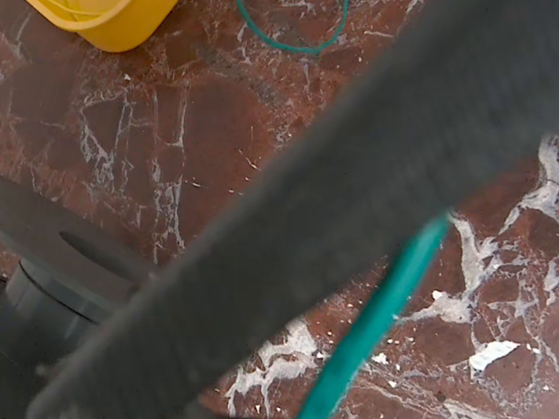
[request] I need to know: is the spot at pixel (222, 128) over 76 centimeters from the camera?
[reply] Nope.
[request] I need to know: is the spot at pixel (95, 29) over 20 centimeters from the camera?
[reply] Yep.
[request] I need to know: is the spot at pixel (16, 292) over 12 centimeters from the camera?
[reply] Yep.
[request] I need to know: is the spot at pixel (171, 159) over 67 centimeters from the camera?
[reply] Nope.
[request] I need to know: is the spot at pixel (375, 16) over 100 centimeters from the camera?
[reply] Nope.
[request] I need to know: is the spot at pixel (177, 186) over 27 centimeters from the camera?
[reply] Yep.
